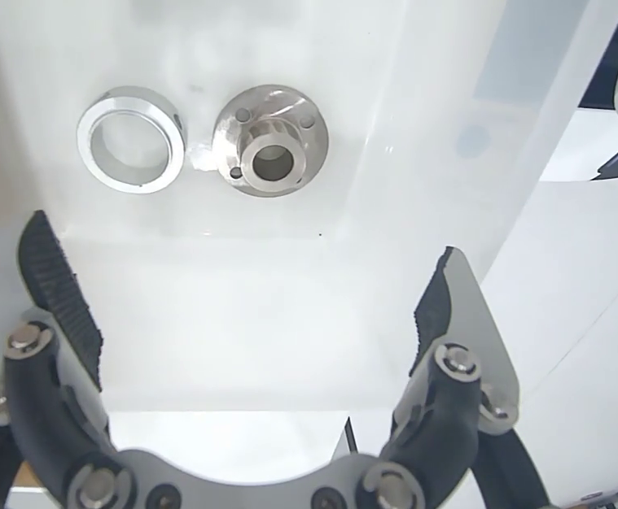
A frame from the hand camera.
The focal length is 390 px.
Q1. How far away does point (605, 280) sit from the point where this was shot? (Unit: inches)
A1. Somewhere near 58.6 inches.

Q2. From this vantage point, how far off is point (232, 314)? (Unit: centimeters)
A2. Roughly 27.0 centimeters.

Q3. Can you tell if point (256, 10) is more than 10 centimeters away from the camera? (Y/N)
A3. Y

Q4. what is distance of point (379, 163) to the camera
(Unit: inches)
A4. Estimated at 8.3 inches.

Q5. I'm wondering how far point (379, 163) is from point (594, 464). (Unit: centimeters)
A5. Roughly 348.1 centimeters.

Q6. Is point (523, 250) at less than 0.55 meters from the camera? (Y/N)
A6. N

